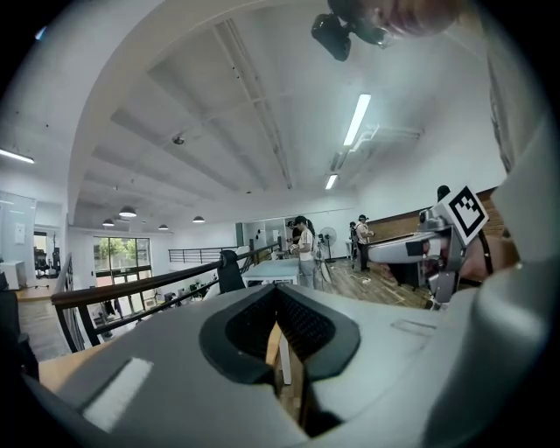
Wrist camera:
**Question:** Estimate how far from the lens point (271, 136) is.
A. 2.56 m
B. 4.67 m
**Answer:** A

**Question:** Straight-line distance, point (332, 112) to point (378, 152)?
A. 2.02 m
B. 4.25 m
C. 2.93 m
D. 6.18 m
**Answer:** A

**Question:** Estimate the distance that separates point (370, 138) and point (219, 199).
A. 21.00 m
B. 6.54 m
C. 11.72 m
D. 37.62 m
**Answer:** B

